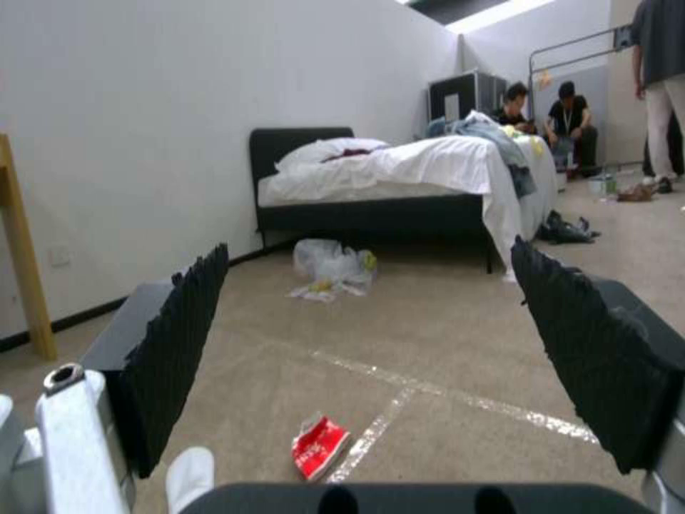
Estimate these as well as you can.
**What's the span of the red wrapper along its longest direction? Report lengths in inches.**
5.8 inches.

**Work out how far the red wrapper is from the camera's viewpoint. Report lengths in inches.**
33.2 inches.

